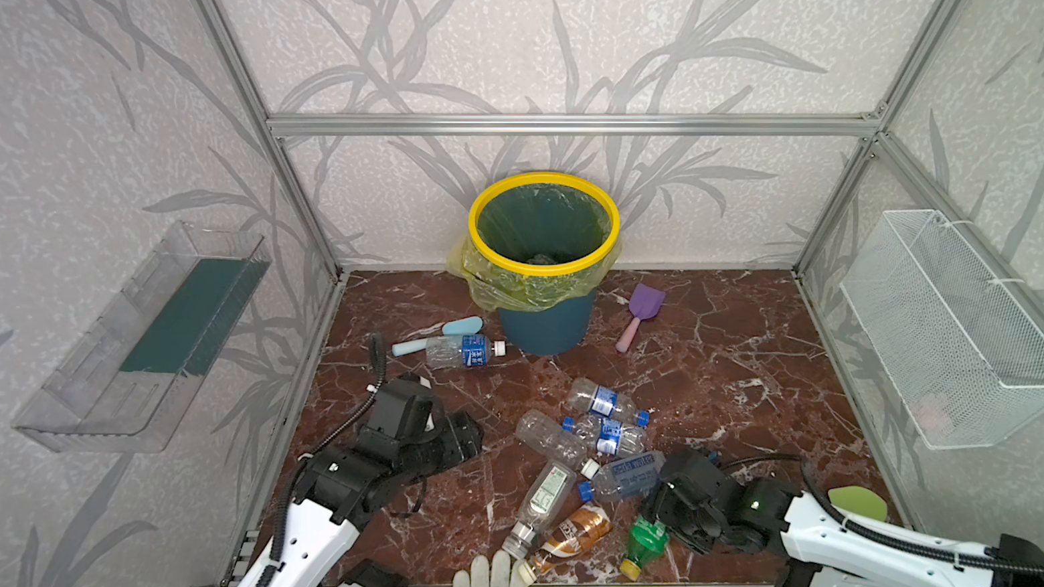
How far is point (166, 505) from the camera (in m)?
0.742
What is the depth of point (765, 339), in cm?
110.7
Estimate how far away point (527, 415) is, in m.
0.914
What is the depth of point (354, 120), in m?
0.973
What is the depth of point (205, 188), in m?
0.830
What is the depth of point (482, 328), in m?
1.112
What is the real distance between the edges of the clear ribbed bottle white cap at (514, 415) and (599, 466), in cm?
17.9
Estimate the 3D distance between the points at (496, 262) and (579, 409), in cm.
34.9
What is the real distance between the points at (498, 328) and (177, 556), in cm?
67.3
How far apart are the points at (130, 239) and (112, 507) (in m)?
0.360
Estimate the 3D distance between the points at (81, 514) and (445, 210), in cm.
80.8
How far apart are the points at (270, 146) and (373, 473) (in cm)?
77.9
